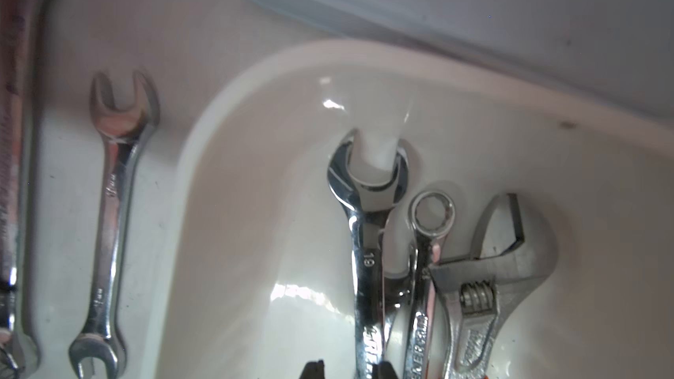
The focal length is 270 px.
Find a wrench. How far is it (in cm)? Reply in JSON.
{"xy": [125, 129], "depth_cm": 15.0}
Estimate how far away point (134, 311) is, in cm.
16.5
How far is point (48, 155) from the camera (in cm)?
15.7
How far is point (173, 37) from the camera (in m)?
0.143
